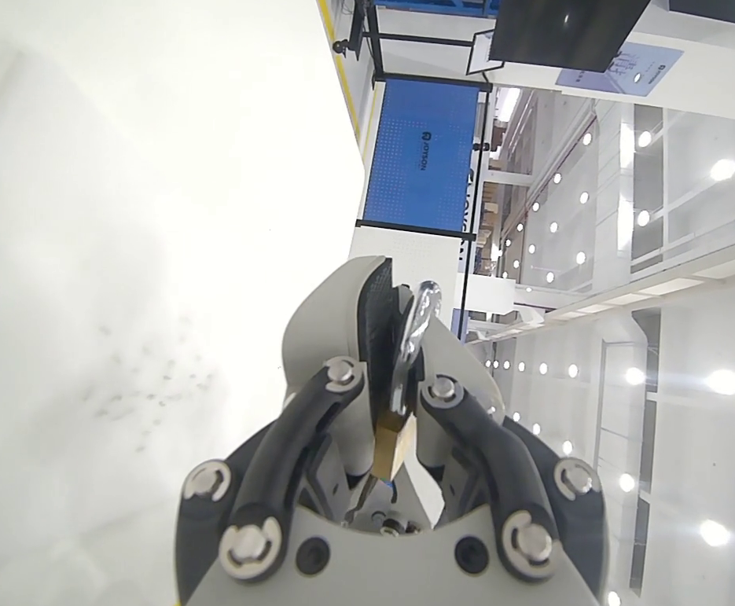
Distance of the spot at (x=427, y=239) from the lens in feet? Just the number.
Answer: 11.9
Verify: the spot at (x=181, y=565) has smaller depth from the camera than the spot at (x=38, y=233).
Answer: yes
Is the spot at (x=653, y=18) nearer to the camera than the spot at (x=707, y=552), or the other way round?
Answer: spot at (x=653, y=18)
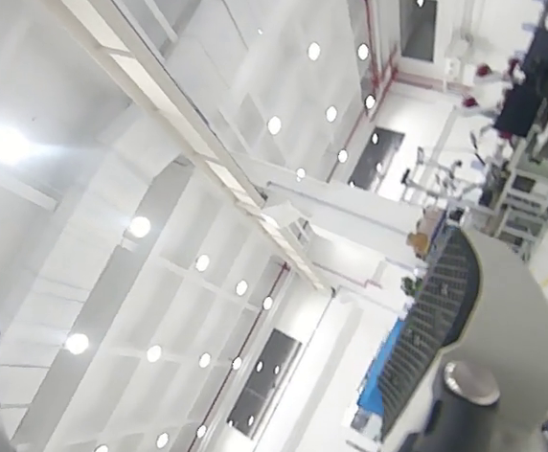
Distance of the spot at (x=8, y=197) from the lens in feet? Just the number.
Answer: 14.0
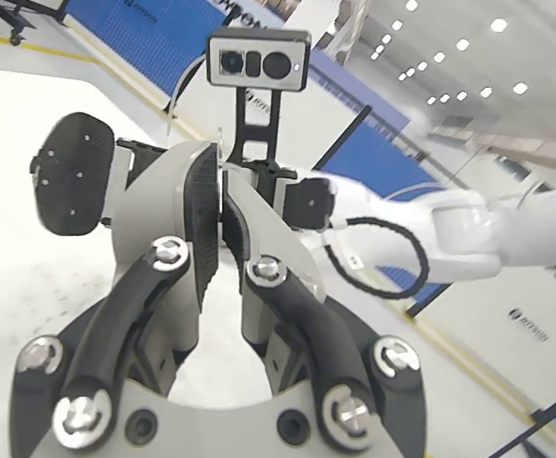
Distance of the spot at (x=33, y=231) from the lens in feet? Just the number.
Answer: 1.1
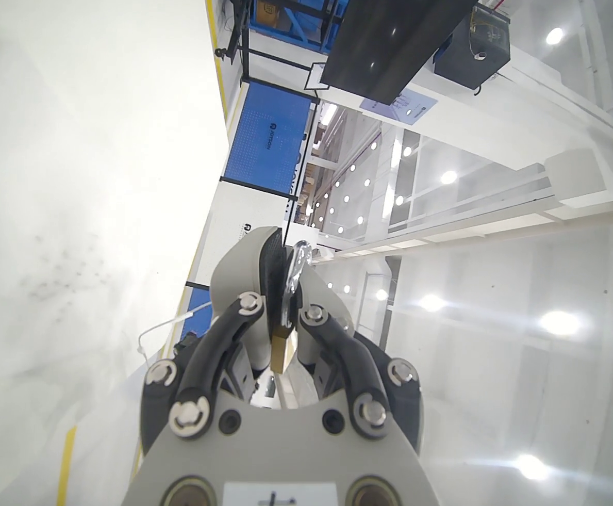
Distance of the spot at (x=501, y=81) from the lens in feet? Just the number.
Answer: 11.1
